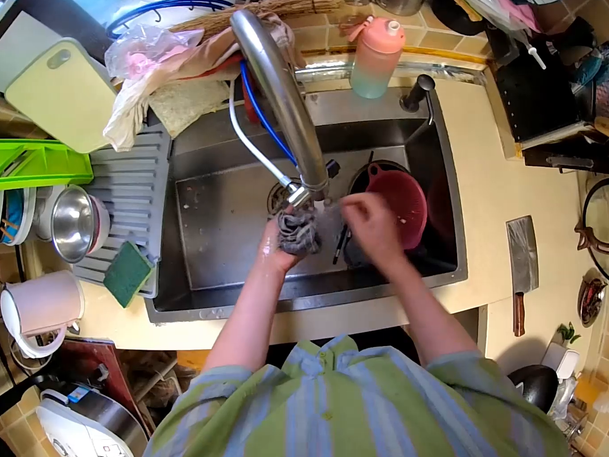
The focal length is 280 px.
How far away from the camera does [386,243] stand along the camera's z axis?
41.2 cm

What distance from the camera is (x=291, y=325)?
0.555 metres

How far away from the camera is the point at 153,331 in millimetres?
555

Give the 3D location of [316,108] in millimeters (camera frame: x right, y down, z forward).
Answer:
(24, -261, 556)

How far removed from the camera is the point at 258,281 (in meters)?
0.445

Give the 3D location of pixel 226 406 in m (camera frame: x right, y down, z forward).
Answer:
(-0.090, 0.199, 0.252)

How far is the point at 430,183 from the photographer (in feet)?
2.142

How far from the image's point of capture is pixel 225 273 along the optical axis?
74.4 centimetres

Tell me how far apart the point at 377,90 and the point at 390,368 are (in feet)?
1.701

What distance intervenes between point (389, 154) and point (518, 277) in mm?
484

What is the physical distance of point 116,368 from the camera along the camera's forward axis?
1.733 ft

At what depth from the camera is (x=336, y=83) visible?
0.532 metres

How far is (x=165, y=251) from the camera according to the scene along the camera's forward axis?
2.214 ft

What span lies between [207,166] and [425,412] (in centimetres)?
78.8

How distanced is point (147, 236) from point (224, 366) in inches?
13.61

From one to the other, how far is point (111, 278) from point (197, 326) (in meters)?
0.234

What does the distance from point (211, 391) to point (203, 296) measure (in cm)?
49.4

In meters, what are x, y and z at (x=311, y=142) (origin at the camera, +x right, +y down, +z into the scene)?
(0.006, -0.067, 0.208)
